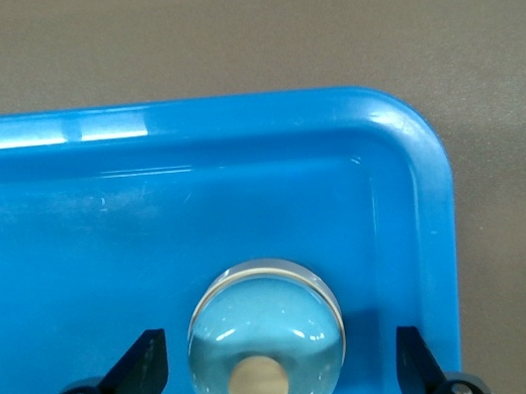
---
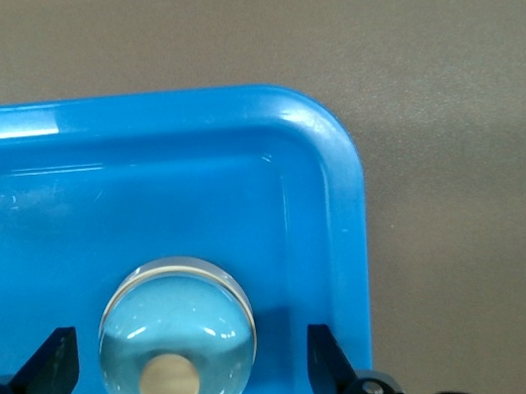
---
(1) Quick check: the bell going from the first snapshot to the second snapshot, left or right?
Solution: left
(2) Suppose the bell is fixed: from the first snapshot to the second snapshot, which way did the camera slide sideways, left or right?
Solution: right
